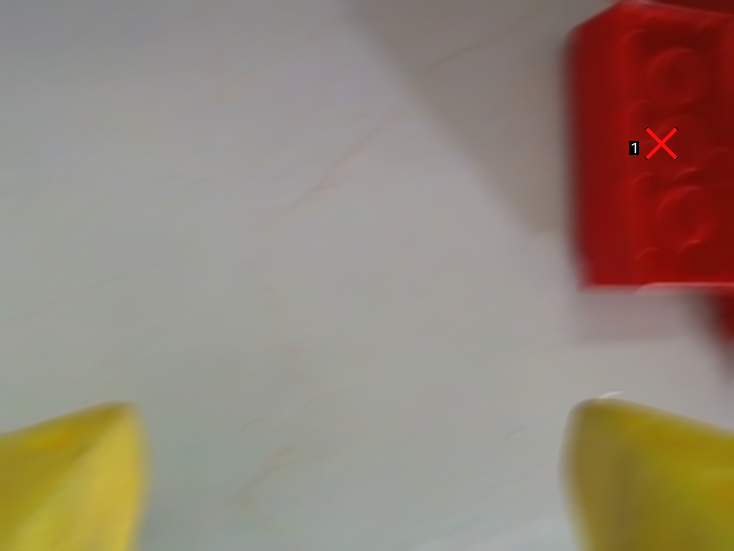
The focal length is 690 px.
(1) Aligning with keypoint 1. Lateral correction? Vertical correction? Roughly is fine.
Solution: 68 millimeters right and 15 millimeters up
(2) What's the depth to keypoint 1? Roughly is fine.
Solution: 151 millimeters
